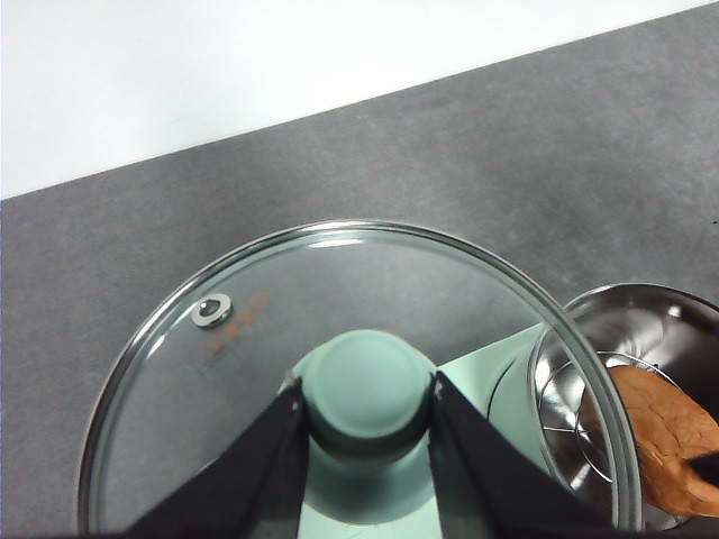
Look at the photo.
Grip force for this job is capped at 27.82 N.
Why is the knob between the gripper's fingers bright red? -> It's pale green, not red
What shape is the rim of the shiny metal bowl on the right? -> Round, like a circle
what depth is the orange-brown potato at (662, 438) at -> ~267 mm
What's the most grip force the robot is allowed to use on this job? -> 27.82 N
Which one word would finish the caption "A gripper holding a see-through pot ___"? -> Lid
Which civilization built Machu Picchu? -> The Inca built Machu Picchu in the 15th century.
